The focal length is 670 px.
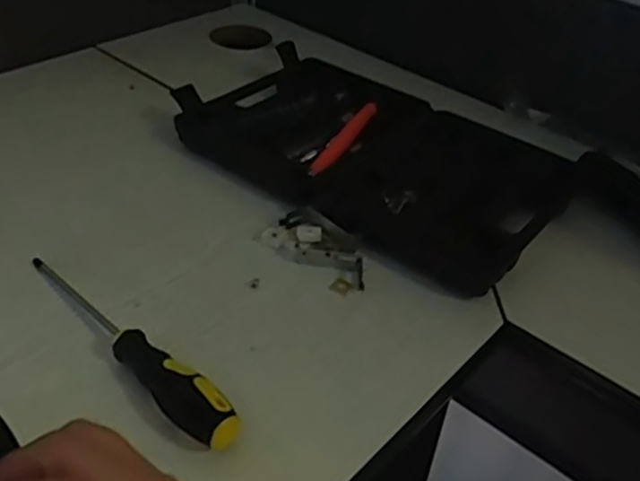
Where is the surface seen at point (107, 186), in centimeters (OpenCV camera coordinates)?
(-18.4, -4.7, 57.8)

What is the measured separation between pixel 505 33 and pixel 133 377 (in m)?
0.502

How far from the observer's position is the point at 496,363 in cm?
52.6

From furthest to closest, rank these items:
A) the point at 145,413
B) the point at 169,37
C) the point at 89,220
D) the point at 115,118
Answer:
1. the point at 169,37
2. the point at 115,118
3. the point at 89,220
4. the point at 145,413

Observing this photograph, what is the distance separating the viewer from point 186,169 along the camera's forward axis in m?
0.606

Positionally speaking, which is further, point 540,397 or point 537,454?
point 537,454

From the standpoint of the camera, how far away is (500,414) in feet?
1.882

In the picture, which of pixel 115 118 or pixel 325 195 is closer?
pixel 325 195

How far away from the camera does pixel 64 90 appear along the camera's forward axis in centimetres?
72.9

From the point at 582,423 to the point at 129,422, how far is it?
1.070 feet

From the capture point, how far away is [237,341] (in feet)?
1.504

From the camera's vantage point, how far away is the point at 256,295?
1.605ft

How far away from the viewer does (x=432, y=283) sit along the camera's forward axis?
51.1cm

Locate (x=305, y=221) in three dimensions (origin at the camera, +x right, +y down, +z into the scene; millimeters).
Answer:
(-12, -16, 555)

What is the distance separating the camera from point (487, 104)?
75.0 centimetres

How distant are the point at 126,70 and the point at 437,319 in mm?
485

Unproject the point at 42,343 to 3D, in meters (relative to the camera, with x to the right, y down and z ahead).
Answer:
(-0.184, 0.068, 0.445)

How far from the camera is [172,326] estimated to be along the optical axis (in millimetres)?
465

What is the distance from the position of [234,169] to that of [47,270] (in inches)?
7.43

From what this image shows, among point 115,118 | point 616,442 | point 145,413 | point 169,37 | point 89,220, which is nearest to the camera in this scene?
point 145,413

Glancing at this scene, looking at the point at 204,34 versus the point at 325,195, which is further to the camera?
the point at 204,34

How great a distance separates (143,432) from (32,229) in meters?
0.221

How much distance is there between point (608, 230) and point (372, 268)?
0.211m
